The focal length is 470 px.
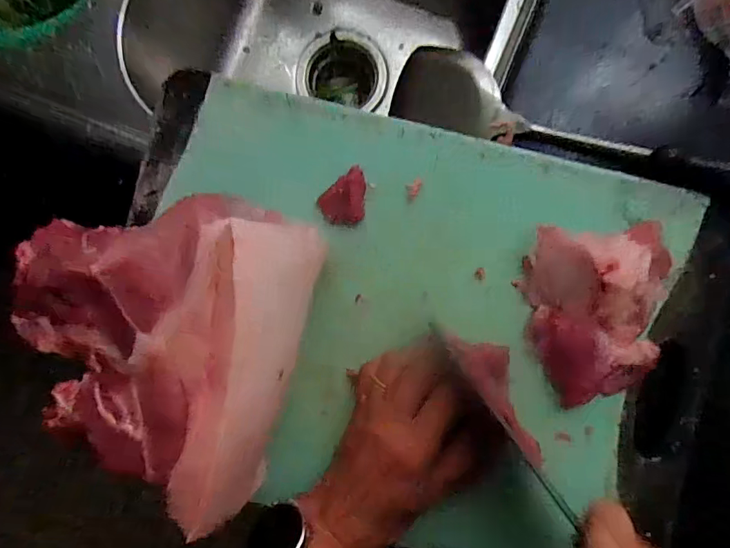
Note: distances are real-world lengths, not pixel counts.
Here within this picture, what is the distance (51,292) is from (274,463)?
7.15 inches

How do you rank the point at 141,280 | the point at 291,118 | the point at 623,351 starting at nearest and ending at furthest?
1. the point at 141,280
2. the point at 623,351
3. the point at 291,118

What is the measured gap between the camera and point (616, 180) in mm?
330

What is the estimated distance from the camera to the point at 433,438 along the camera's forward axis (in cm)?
28.7

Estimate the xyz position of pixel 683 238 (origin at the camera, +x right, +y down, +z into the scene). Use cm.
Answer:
(22.9, -2.5, 32.8)

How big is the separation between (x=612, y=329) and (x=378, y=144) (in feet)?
0.678

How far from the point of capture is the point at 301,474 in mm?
339

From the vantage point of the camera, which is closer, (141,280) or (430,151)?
(141,280)

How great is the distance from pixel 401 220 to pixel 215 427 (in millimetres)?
188

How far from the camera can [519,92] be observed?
36.7 centimetres

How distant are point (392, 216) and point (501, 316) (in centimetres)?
10.9

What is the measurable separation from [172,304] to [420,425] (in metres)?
0.164

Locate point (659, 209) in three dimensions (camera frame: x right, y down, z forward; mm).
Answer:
(212, -46, 329)

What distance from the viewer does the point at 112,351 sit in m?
0.279

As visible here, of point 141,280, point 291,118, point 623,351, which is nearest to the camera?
point 141,280

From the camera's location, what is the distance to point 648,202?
0.329 meters

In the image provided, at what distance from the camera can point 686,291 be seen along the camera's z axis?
1.084 ft

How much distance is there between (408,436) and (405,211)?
158 millimetres

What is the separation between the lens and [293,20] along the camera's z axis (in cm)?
56.1

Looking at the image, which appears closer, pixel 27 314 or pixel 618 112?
pixel 27 314

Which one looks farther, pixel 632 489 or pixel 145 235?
pixel 632 489

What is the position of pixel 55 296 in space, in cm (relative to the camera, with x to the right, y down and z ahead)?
(-18.3, 1.3, 28.0)

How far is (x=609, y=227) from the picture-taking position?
0.329m
